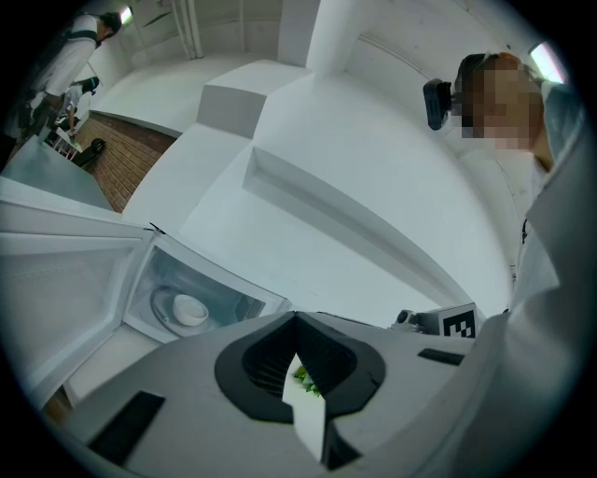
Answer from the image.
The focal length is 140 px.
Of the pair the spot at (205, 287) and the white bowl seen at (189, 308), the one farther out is the spot at (205, 287).
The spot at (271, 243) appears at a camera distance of 63.5 cm.
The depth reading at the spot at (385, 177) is 62.3 cm.
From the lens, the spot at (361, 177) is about 59.7 cm away.
